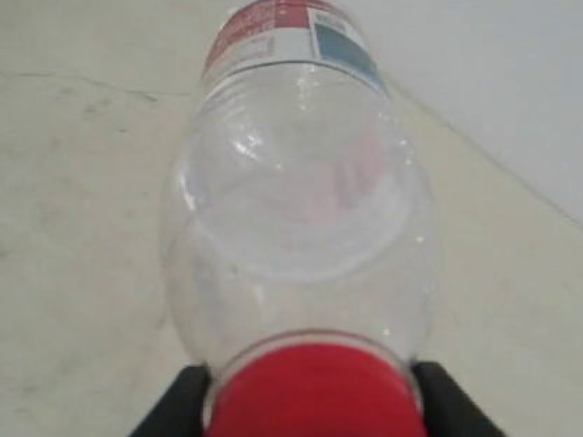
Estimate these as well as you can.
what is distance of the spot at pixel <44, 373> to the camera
About 25.3 centimeters from the camera.
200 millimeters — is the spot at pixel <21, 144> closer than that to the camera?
no
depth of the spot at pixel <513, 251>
The depth is 42.0 centimeters.
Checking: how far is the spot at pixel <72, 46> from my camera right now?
Looks like 32.2 centimeters.
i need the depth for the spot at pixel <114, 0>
34.6 centimeters, roughly.
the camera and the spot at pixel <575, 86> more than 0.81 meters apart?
no
